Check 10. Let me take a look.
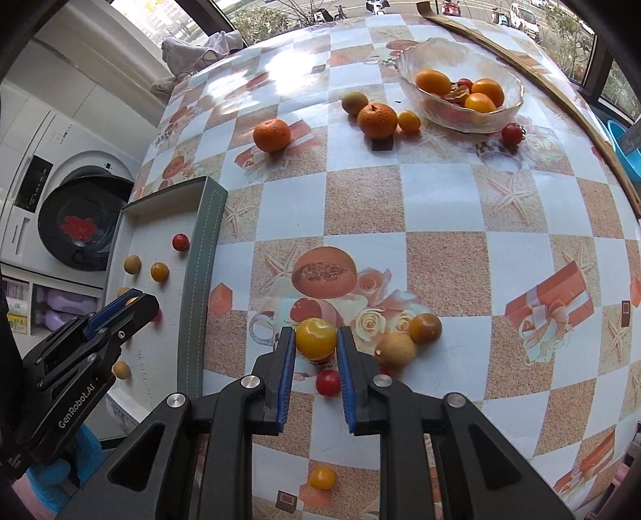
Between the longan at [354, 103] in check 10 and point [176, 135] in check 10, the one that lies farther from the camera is point [176, 135] in check 10.
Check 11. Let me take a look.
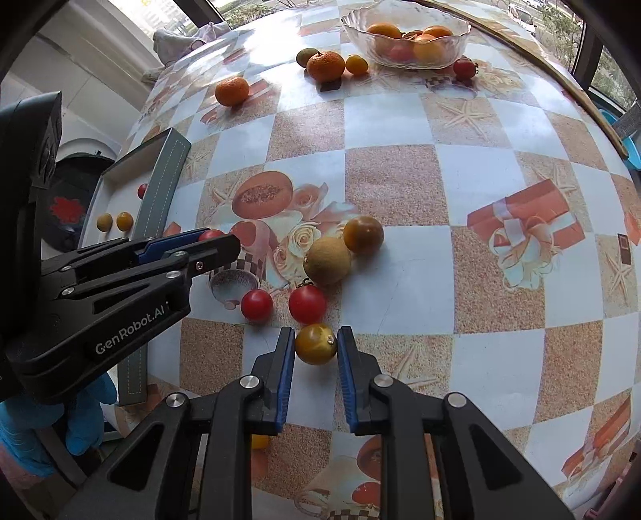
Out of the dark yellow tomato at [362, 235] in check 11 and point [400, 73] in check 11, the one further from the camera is point [400, 73] in check 11.
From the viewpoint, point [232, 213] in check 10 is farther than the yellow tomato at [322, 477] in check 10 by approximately 10 cm.
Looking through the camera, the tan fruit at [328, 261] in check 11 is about 13 cm away.
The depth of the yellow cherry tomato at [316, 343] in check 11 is 11 cm.
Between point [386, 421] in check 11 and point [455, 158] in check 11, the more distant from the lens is point [455, 158] in check 11.
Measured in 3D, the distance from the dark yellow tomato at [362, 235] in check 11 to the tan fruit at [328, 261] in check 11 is 2 cm.
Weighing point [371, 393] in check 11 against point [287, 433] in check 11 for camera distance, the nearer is point [371, 393] in check 11.
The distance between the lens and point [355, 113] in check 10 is 21 cm.
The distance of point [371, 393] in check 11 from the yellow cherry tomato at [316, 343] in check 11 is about 5 cm.
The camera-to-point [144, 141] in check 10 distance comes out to 91 cm.
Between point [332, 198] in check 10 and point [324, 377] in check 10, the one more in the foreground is point [324, 377] in check 10.
